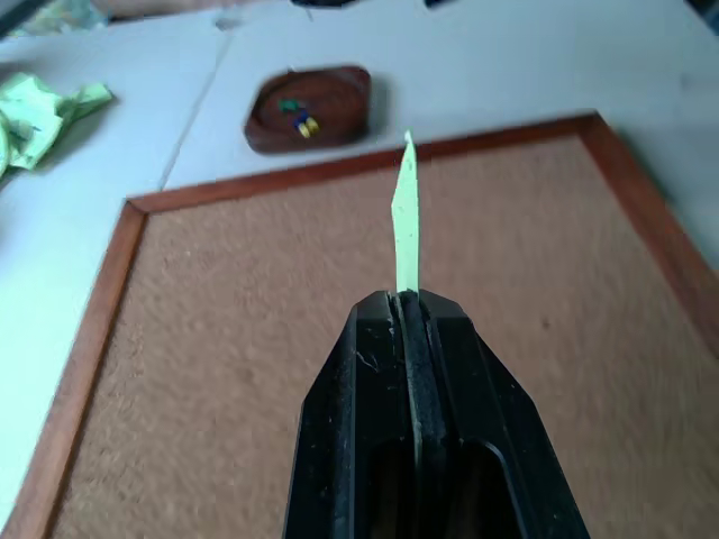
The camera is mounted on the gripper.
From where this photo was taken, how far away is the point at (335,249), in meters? 0.24
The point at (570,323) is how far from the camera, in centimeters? 19
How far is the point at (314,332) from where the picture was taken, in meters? 0.21
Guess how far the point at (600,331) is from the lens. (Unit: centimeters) 18
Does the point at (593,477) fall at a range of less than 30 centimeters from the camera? Yes
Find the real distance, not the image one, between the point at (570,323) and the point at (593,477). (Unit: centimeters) 6
